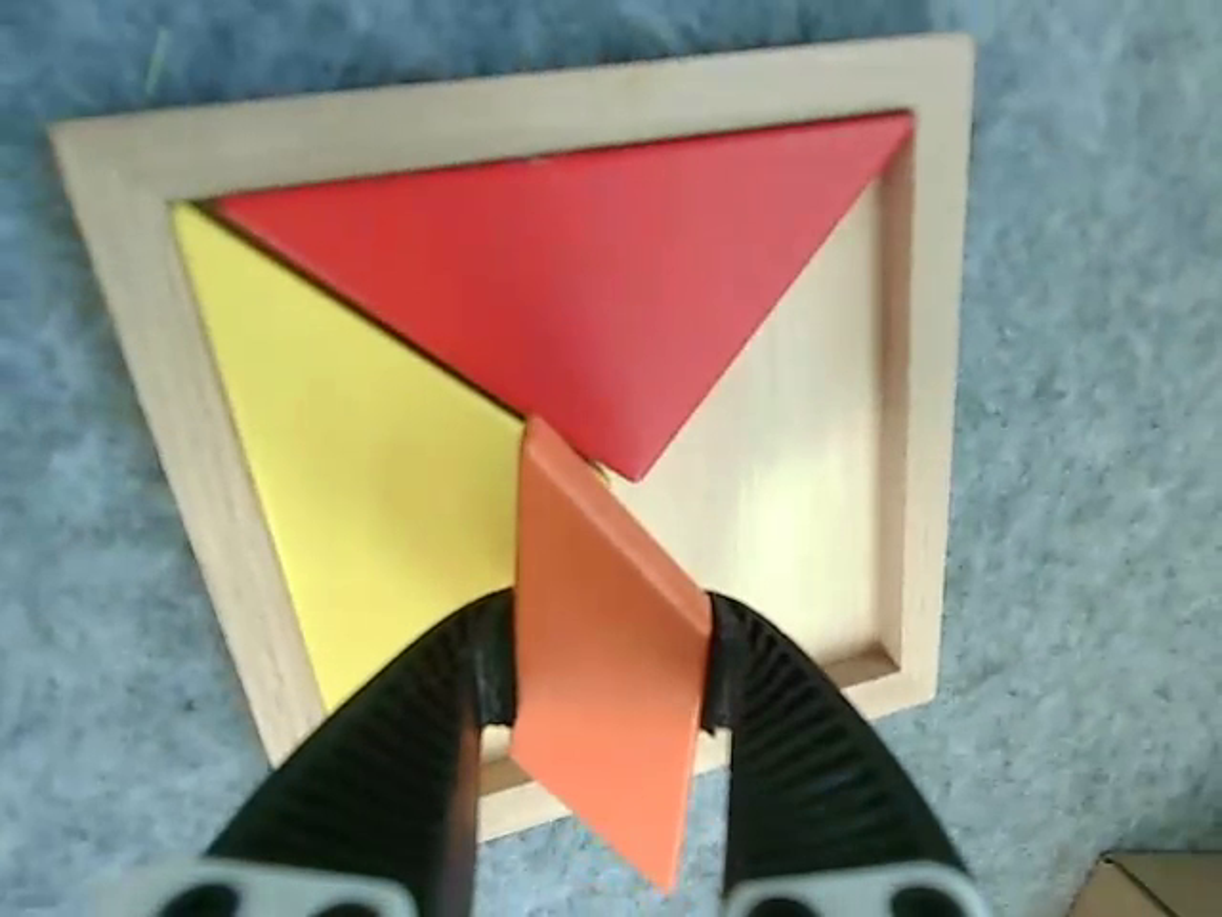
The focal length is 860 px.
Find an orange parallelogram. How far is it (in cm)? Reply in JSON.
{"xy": [602, 709], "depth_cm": 11.8}
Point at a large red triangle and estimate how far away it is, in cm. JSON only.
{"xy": [594, 287], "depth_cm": 12.2}
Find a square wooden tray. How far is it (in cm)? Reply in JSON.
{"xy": [134, 383], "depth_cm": 10.9}
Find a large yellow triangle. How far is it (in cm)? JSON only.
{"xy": [365, 497], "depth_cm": 12.4}
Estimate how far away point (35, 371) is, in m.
0.112
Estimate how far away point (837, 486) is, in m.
0.159
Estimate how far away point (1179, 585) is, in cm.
20.2
